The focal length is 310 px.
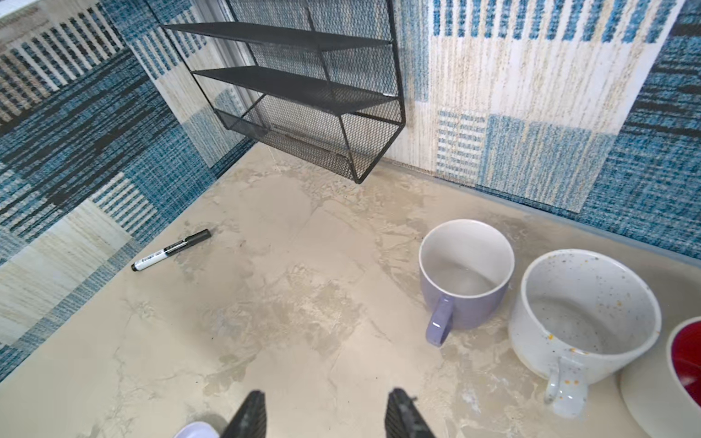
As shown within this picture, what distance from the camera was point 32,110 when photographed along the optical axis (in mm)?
431

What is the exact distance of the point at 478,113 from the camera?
424mm

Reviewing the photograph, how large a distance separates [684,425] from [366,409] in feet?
0.796

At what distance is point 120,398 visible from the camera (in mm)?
380

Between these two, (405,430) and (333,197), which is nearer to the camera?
(405,430)

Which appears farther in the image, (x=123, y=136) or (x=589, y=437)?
(x=123, y=136)

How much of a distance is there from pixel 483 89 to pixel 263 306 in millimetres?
389

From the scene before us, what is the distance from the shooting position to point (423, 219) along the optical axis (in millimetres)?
462

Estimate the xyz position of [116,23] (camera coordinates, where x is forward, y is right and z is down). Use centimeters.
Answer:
(48.2, -37.8, -29.5)

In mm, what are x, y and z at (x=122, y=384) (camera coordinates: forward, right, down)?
(392, -315, 213)

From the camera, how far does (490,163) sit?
46.0 cm

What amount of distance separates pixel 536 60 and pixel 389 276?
27.7 centimetres

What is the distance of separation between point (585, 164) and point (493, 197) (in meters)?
0.111

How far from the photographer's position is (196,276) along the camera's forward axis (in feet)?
1.582

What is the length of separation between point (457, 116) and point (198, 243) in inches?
18.03

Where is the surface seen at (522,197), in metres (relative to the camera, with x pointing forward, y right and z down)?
(0.465, 0.243, -0.028)

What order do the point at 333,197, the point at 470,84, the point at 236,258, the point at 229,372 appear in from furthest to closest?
the point at 333,197
the point at 236,258
the point at 470,84
the point at 229,372

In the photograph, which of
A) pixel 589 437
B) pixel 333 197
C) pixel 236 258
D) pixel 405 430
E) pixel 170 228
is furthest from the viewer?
pixel 170 228

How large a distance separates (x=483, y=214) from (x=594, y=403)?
22.7 centimetres

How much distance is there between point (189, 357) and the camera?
0.398 meters

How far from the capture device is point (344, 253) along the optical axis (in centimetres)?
45.3

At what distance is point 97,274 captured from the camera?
1.847 ft
